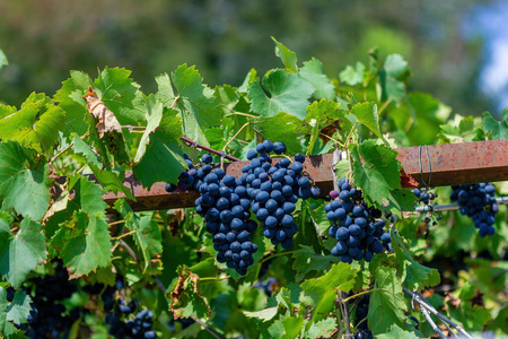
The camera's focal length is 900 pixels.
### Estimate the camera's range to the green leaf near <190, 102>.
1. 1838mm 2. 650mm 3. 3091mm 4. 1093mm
4.

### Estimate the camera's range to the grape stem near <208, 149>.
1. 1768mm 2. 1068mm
2.

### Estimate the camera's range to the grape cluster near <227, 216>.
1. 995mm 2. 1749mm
1.

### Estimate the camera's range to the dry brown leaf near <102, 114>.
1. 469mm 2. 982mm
2.

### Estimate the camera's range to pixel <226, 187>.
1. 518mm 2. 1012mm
2.

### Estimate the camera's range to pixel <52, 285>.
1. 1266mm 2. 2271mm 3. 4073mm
1.

